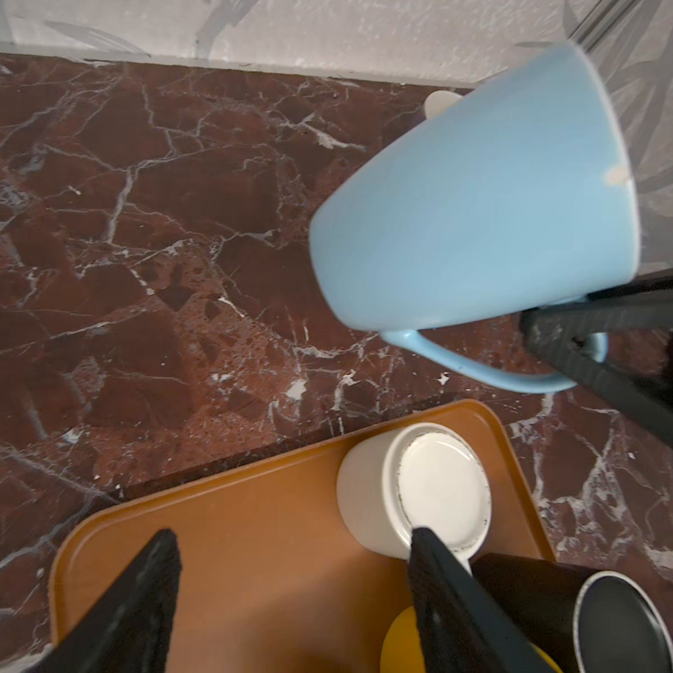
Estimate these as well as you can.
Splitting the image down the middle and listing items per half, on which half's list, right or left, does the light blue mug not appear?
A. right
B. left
B. left
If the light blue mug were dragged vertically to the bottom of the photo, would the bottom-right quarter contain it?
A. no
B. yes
B. yes
